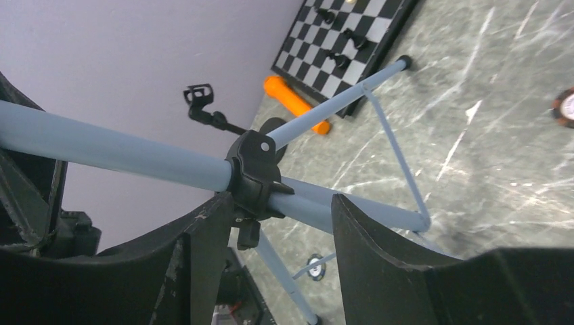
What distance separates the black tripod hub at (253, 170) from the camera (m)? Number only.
0.17

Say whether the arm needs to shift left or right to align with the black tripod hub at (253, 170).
left

